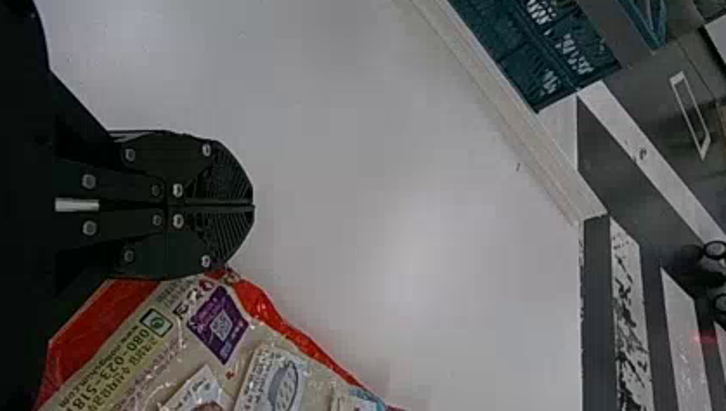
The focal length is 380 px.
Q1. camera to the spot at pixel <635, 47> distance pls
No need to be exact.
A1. 0.41 m

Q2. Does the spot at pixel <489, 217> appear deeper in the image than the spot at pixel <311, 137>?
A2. yes

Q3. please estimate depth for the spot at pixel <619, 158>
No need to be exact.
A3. 2.85 m

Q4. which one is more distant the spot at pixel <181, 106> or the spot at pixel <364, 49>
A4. the spot at pixel <364, 49>

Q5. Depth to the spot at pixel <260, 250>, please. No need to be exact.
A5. 0.25 m

